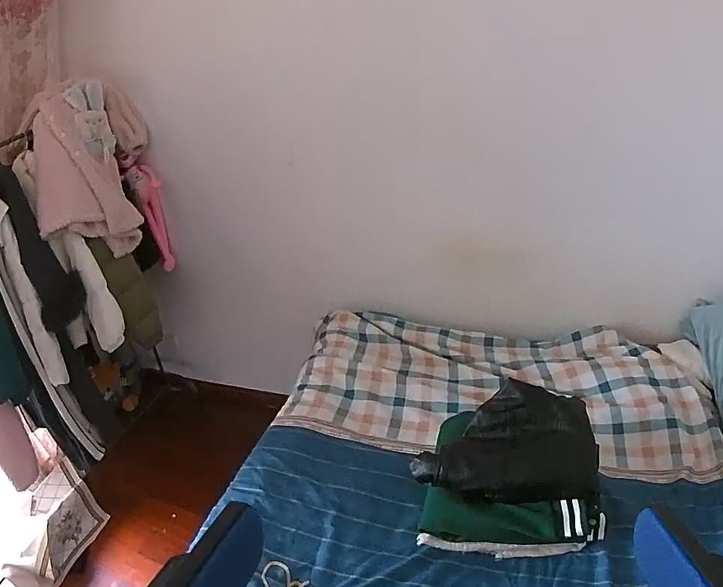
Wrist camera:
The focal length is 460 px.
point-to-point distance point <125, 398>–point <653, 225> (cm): 201.3
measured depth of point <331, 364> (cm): 121.1
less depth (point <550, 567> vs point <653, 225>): point <550, 567>
